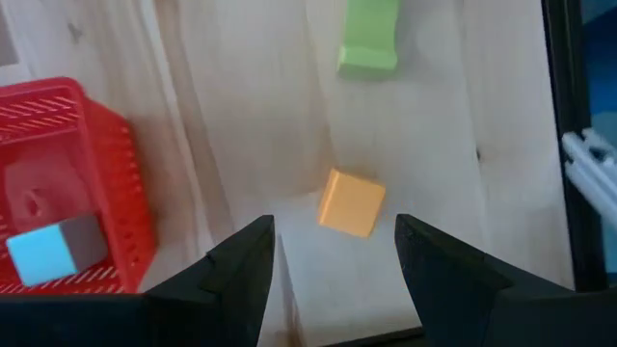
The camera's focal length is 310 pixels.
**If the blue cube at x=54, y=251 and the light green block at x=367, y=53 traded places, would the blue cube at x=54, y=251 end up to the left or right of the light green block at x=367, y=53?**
right

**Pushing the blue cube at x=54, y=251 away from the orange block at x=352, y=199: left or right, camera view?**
left

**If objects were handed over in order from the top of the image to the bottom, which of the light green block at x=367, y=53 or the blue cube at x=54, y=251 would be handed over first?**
the light green block

